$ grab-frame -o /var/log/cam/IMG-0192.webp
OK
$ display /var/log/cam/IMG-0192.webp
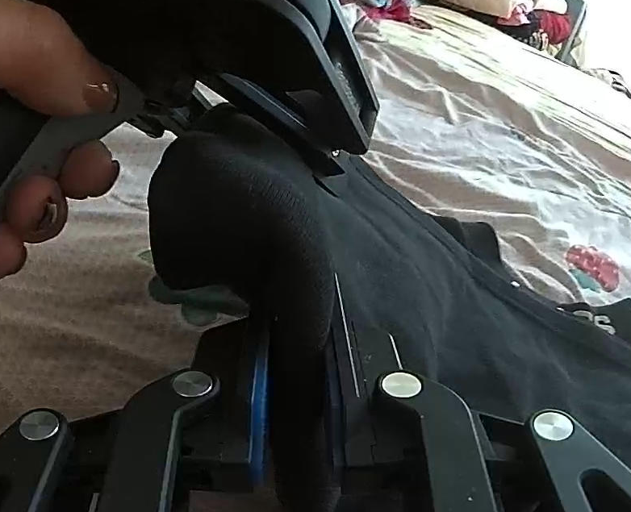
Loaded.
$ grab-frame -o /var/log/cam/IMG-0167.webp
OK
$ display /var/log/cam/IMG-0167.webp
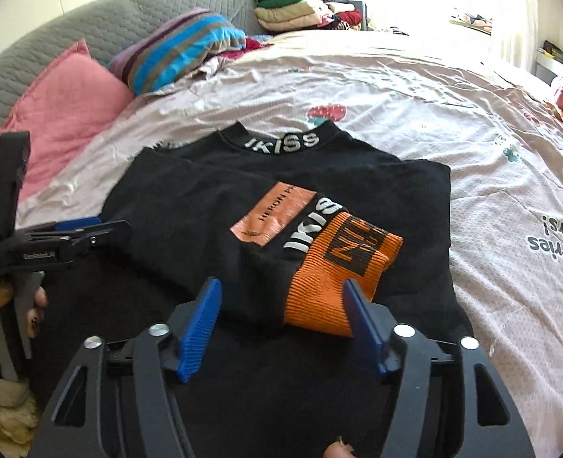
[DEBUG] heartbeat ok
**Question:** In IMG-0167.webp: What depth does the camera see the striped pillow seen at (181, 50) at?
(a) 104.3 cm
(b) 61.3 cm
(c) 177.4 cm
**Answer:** b

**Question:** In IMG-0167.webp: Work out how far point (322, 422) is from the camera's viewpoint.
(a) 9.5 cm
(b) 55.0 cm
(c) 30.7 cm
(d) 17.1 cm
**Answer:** a

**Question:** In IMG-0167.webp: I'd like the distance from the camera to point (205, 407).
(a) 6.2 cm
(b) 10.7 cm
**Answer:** b

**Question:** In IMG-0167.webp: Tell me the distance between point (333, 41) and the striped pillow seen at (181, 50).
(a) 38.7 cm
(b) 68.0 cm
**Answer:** b

